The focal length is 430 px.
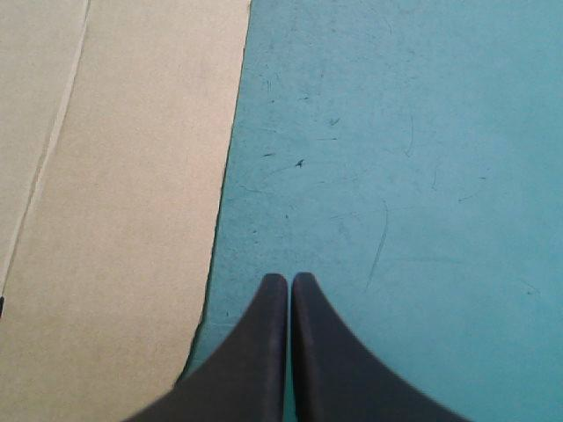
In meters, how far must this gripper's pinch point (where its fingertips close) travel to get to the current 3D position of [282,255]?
0.106

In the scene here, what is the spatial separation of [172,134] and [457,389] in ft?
0.643

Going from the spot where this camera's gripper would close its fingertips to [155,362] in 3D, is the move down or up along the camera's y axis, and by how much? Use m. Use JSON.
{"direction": "down", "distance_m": 0.051}

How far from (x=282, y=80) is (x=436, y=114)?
92 millimetres

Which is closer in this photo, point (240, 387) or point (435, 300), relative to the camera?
point (240, 387)

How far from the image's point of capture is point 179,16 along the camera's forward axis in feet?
0.845

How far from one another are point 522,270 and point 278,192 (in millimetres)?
132

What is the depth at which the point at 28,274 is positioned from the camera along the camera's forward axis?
0.721 feet

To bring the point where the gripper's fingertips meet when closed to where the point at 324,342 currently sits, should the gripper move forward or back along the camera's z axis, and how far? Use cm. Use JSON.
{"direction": "back", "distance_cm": 3.9}

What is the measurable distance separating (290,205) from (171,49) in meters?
0.115

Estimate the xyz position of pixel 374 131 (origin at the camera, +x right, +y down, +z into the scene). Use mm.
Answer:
(54, -34, 250)

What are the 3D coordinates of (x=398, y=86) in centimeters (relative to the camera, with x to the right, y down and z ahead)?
(7.0, -6.1, 25.8)

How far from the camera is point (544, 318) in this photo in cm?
21.8

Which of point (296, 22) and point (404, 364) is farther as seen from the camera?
point (296, 22)

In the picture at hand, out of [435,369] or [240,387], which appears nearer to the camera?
[240,387]

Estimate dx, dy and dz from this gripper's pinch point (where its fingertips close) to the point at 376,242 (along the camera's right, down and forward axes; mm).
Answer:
(50, -5, 108)

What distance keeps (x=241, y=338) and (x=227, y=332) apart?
0.456 ft

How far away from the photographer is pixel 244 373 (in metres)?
0.073

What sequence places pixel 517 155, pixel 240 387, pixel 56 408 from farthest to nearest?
pixel 517 155 → pixel 56 408 → pixel 240 387

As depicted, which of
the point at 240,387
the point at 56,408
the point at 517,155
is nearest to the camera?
the point at 240,387

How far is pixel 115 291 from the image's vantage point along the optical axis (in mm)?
220

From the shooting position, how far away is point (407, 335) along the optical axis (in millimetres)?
217

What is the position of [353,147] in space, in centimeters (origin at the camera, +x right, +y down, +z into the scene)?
(4.1, -2.5, 24.7)

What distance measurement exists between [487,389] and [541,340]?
0.121ft

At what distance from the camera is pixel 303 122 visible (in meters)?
0.252

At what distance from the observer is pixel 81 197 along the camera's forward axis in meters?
0.231

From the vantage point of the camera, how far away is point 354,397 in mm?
65
